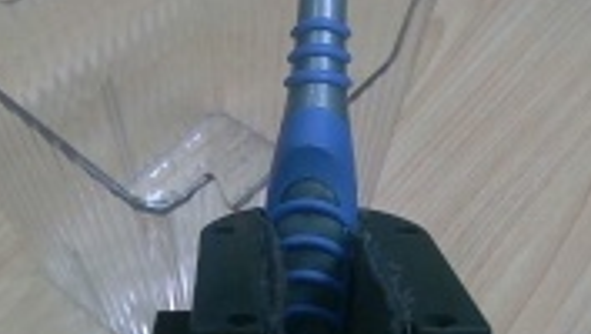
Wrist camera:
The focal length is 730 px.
From where this photo was taken, how far away is point 399,212? I need it in centimeters. Tell me briefly.
Estimated at 27.3 cm.
How far does the camera sit from point 61,35? I need it in centimeters. Tell me briefly.
Roughly 21.4 cm.
Camera-to-point 509,98 range? I need it in centimeters. Tell me briefly.
Around 31.3 cm.
